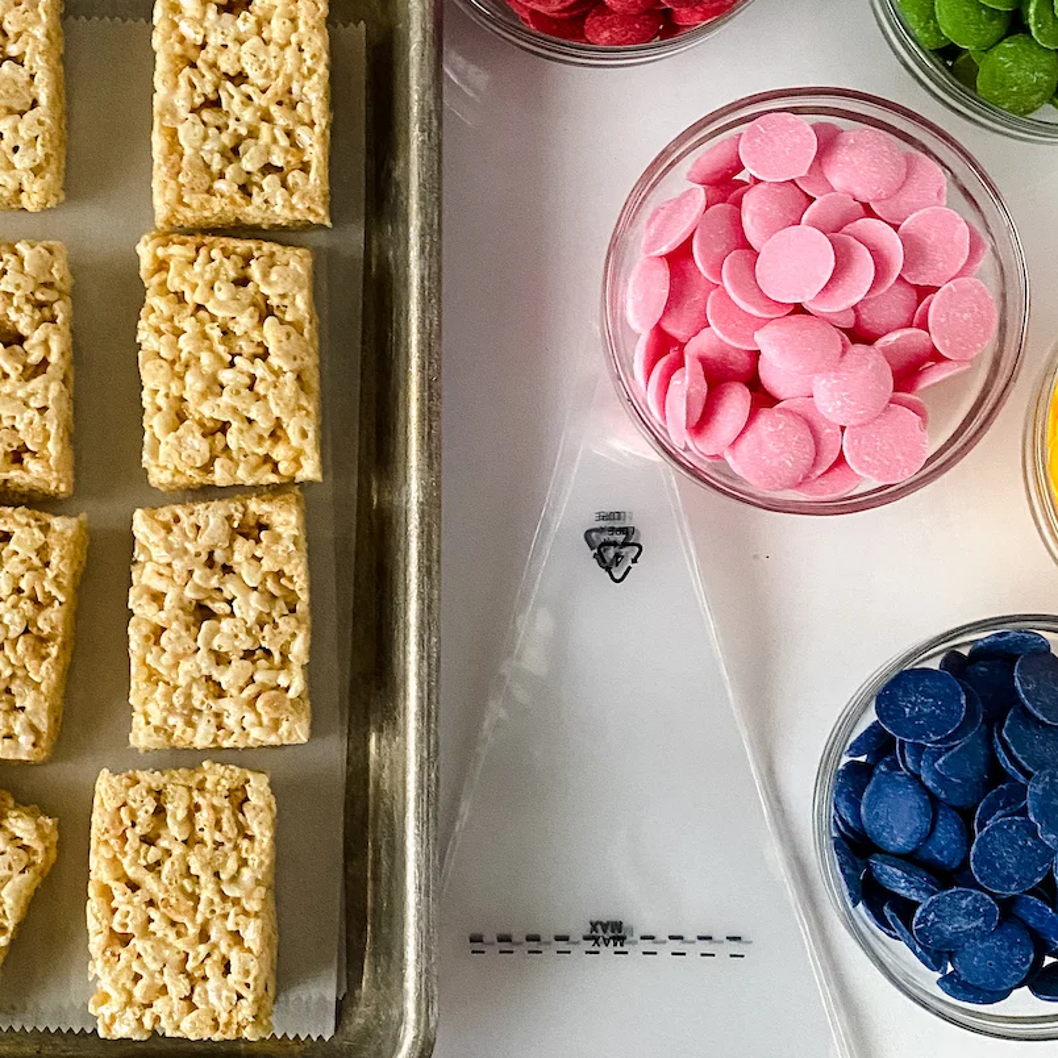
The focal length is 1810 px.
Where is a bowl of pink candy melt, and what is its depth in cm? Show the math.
Pixel: (815, 303)
Endpoints: (634, 194), (996, 413)
Apparent span = sqrt((996 - 634)^2 + (413 - 194)^2) = 423 px
Physical span: about 10.1 cm
Depth = focal length * physical span / apparent span = 1810 * 10.1 / 423 = 43.2 cm
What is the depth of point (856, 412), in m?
0.420
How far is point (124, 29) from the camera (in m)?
0.475
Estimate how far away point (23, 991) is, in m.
0.465
